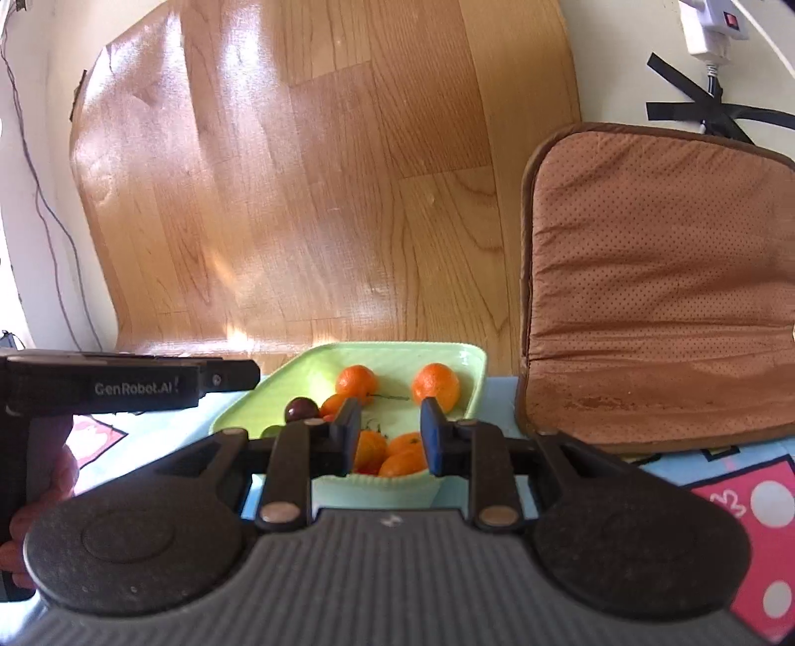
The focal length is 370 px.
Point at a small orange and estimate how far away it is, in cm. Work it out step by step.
Position in the image: (437, 382)
Endpoints: (414, 379), (460, 393)
Apparent span = sqrt((460 - 414)**2 + (393 - 379)**2) = 48 px
Actual span ~ 3.9 cm
Depth = focal length * actual span / apparent span = 370 * 3.9 / 48 = 30.1 cm
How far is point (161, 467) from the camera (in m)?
0.065
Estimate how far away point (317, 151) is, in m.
0.337
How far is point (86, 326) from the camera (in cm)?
60.5
